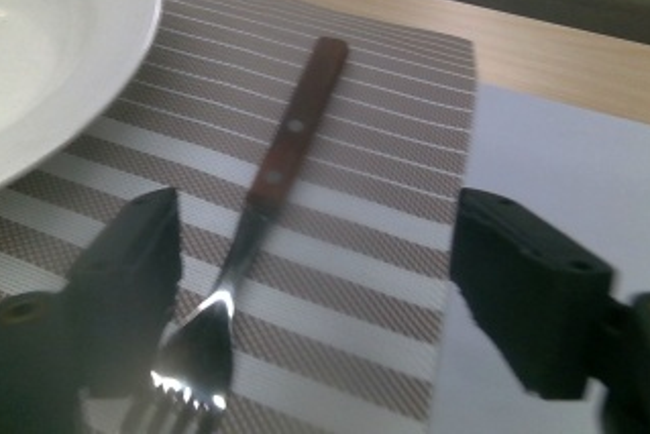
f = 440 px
viewer distance to the handle at (284, 155): 0.17 meters
the fork camera range: 0.12 meters
the fork at (182, 406) distance from the handle at (284, 155): 0.09 meters
